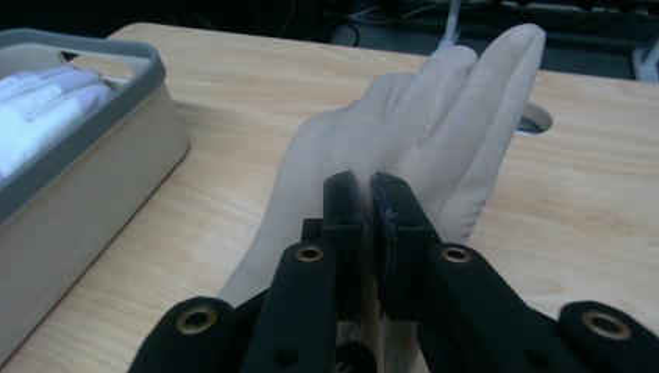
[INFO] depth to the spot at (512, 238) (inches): 9.1
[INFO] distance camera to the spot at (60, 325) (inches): 8.4
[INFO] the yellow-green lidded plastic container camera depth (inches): Not in this picture.
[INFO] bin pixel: (94, 117)
